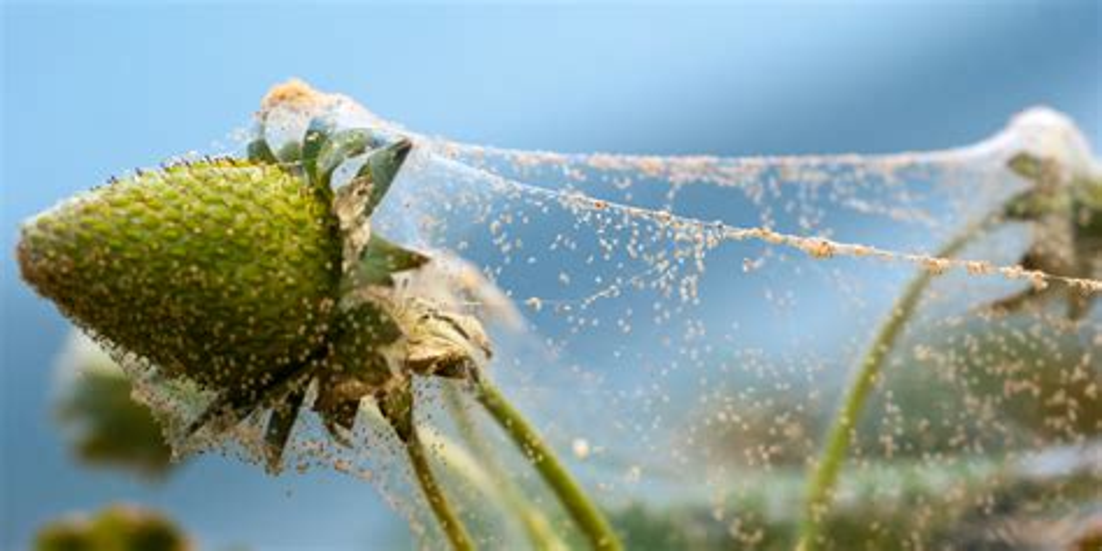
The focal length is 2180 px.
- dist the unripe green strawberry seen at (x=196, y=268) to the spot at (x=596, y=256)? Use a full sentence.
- The segment joining the unripe green strawberry seen at (x=196, y=268) and the spot at (x=596, y=256) has a length of 2.8 centimetres.
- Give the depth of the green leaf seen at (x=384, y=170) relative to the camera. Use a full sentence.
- Looking through the camera, the green leaf seen at (x=384, y=170) is about 15.2 centimetres away.
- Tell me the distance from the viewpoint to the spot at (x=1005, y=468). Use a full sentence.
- From the lens, the spot at (x=1005, y=468) is about 19.8 centimetres away.
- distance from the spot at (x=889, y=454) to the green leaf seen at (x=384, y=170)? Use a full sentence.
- Going straight from the spot at (x=889, y=454) to the green leaf seen at (x=384, y=170) covers 6.2 centimetres.
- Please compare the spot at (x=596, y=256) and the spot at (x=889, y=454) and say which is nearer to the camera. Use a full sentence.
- Of the two, the spot at (x=596, y=256) and the spot at (x=889, y=454), the one nearest the camera is the spot at (x=596, y=256).
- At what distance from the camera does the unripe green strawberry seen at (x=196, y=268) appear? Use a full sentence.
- From where the picture was taken, the unripe green strawberry seen at (x=196, y=268) is about 14.4 centimetres away.
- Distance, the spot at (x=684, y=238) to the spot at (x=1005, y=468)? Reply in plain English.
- Straight-line distance, the spot at (x=684, y=238) to the spot at (x=1005, y=468): 6.2 centimetres.
